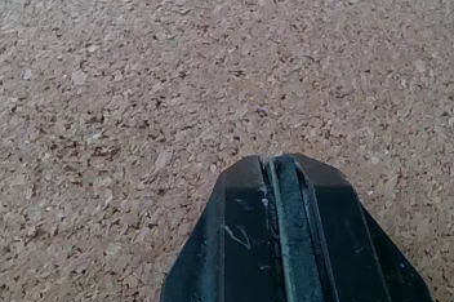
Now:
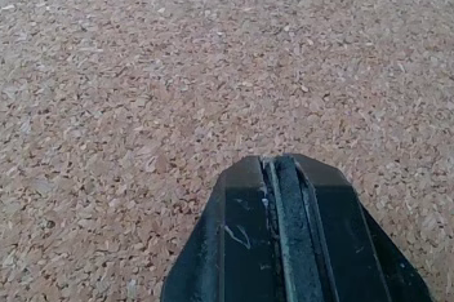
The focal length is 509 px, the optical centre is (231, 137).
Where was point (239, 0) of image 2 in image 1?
out of view
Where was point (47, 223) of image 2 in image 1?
out of view
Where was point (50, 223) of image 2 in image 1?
out of view
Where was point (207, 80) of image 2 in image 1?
out of view
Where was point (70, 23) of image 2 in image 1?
out of view
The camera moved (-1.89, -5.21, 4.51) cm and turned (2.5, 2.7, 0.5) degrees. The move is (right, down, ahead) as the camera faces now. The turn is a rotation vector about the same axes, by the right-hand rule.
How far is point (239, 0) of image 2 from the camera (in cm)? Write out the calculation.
In image 1: out of view, so can't triangulate
Depth by eye ≈ 15.1 cm
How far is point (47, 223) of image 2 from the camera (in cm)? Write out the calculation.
In image 1: out of view, so can't triangulate
Depth by eye ≈ 9.7 cm
